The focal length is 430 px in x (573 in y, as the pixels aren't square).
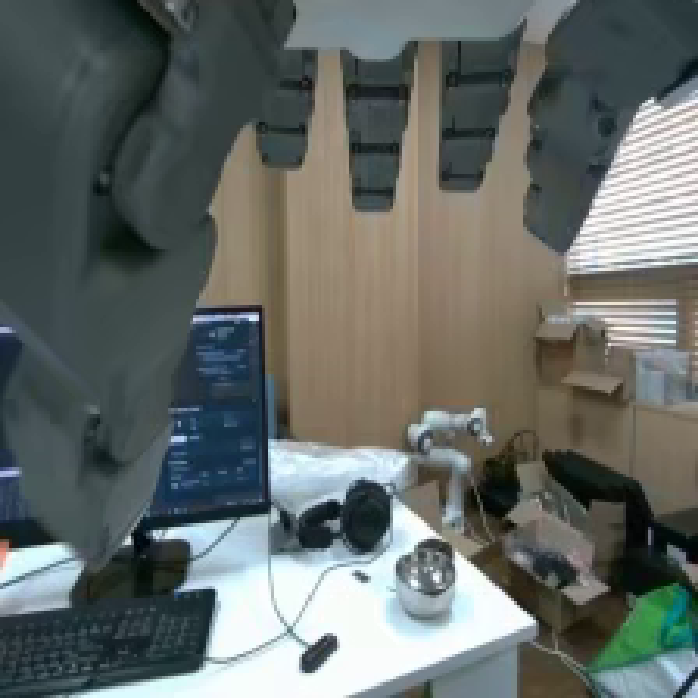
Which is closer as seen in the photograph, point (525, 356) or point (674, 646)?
point (674, 646)

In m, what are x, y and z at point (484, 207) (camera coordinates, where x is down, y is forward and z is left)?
(-0.808, 3.266, -1.003)

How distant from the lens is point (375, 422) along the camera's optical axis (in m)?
2.583

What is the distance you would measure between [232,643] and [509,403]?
304.3 centimetres

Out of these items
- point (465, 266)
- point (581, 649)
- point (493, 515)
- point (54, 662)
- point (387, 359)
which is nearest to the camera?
point (54, 662)

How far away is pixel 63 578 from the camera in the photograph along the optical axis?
0.846 metres

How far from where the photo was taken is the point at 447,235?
3154mm

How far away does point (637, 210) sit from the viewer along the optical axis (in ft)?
9.222

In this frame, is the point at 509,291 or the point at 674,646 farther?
the point at 509,291

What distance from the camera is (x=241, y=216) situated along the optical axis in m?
2.513

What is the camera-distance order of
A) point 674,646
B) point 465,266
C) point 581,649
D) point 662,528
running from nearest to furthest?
1. point 674,646
2. point 581,649
3. point 662,528
4. point 465,266

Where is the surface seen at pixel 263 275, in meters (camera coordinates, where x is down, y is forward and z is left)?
(-0.323, 2.567, 0.542)

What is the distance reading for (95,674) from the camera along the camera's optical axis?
0.611 metres

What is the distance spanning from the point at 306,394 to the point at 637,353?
6.936 feet

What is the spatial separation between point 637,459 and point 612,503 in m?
0.684

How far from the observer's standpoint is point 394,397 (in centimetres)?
262.0

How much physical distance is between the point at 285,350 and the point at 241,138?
97.4 cm

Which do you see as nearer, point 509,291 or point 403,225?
point 403,225

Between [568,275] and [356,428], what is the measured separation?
204.4 cm

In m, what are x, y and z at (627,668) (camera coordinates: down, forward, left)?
(0.866, 1.514, -0.980)

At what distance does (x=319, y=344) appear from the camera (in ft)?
8.025

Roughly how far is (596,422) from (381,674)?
2785 millimetres

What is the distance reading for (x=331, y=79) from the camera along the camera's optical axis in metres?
2.465
